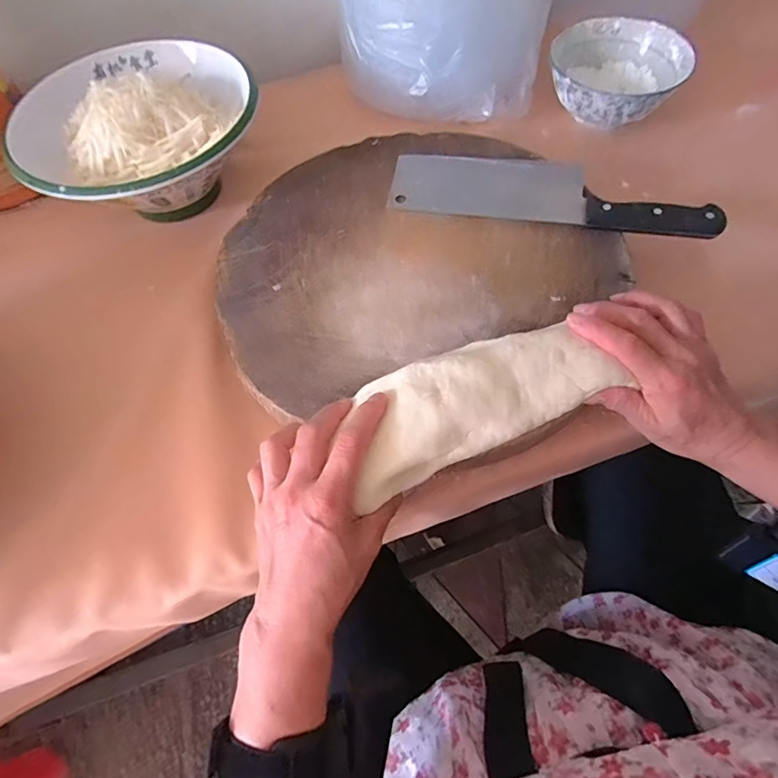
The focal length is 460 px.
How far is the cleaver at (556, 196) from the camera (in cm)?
43.2
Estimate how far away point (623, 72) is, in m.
0.49
